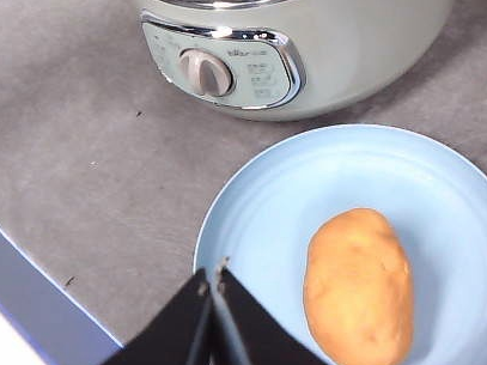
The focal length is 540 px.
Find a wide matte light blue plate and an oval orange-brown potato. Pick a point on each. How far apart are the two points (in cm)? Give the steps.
Wide matte light blue plate: at (457, 227), depth: about 34.4 cm
Oval orange-brown potato: at (359, 287), depth: about 28.9 cm
Difference in the image plane: about 8.2 cm
Depth difference = 34.4 - 28.9 = 5.5 cm
Total distance = sqrt(difference in the image plane^2 + depth difference^2) = sqrt(8.2^2 + 5.5^2) = 9.9 cm
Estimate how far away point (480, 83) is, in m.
0.397
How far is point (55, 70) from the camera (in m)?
0.549
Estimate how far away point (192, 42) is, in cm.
35.2
